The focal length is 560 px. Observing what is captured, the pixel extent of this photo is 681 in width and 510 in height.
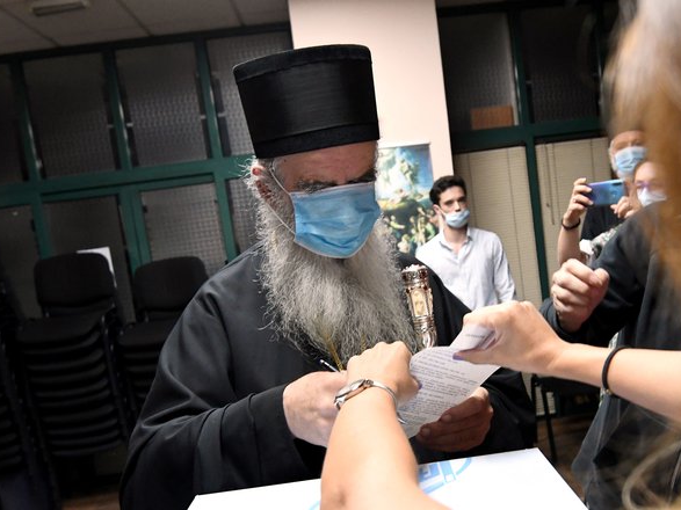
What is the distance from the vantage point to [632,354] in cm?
93

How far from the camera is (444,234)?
4.12 m

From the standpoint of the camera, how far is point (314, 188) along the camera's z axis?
1.41 m

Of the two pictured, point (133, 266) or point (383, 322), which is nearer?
point (383, 322)

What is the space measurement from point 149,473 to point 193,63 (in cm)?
428

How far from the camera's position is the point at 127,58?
474 centimetres

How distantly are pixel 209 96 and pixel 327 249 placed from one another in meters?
3.79

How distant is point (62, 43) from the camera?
4.52 metres

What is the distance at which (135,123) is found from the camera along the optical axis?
4828 millimetres

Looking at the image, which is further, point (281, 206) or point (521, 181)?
point (521, 181)

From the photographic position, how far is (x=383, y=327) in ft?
4.62

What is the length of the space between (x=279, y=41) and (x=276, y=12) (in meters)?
0.35

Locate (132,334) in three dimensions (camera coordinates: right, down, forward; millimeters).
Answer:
(-1491, 570, 3988)

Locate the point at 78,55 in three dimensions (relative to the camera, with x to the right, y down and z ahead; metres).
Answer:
(-2.21, -1.69, 4.67)

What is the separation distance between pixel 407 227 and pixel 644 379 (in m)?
3.58

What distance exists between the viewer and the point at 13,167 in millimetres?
4774

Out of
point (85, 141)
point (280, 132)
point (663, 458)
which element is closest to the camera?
point (663, 458)

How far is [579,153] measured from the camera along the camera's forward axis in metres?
5.06

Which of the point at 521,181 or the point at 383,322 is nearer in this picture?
the point at 383,322

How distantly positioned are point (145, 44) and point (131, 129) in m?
0.72

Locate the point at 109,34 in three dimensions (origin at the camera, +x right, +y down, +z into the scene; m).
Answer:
(-1.85, -1.77, 4.46)

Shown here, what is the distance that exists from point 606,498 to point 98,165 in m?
4.65

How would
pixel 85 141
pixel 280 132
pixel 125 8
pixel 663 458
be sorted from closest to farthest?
pixel 663 458 < pixel 280 132 < pixel 125 8 < pixel 85 141
